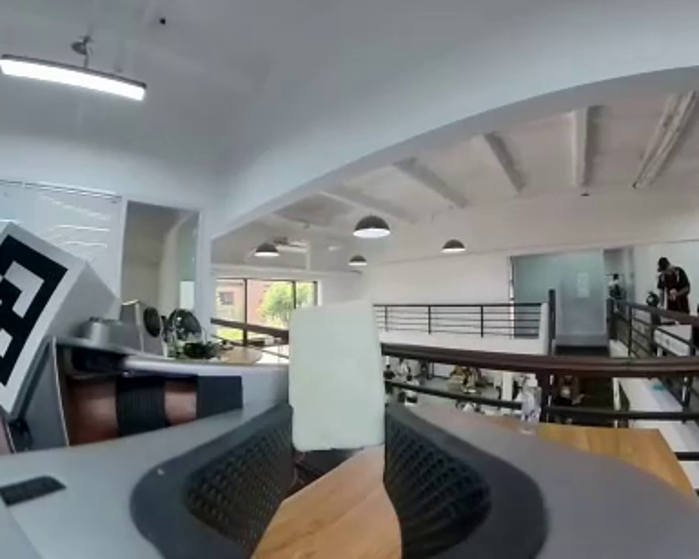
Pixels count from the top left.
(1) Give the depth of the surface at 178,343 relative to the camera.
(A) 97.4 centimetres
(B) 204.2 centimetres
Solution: B
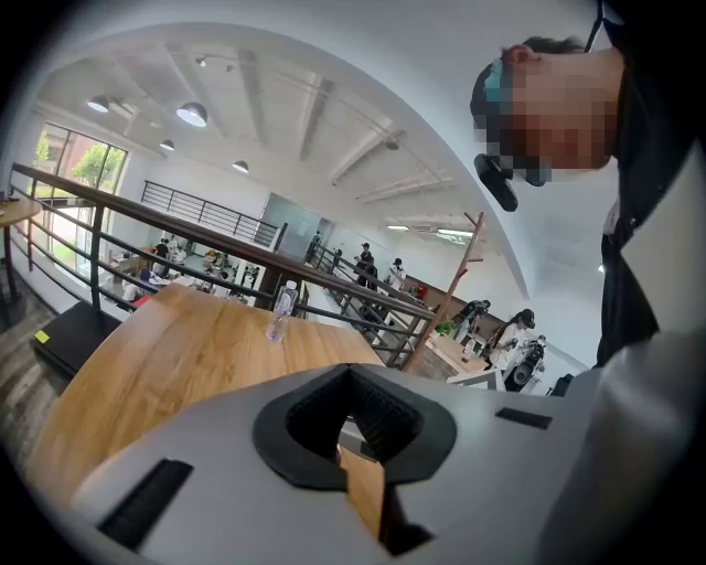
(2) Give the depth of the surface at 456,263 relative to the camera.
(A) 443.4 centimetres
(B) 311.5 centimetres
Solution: A
